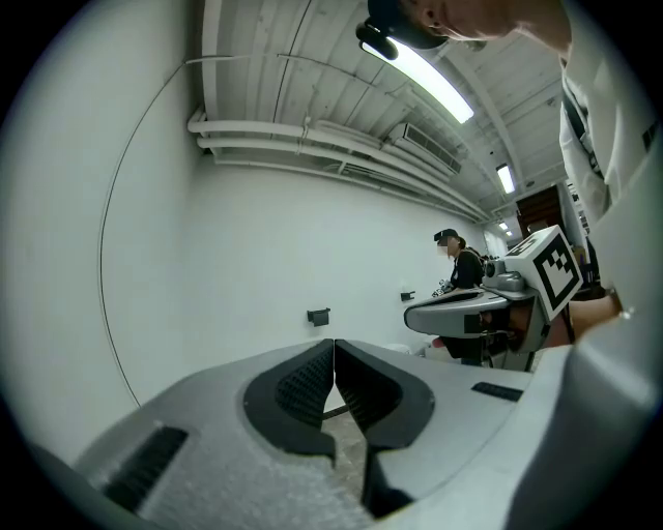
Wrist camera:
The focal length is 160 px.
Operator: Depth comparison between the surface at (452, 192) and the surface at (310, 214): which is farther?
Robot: I'd go with the surface at (452, 192).
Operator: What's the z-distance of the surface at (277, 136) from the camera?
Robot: That's 1.32 meters.
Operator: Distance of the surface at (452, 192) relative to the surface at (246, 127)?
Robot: Just about 2.82 meters.
